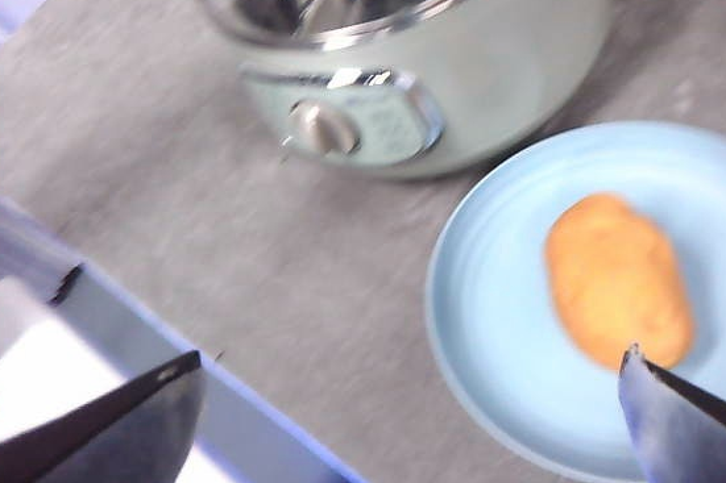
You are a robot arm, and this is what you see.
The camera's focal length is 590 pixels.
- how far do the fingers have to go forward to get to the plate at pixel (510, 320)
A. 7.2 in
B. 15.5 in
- A
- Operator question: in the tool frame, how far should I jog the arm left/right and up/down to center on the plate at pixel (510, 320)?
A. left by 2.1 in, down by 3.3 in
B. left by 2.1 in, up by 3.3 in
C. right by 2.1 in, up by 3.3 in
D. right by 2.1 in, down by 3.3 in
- D
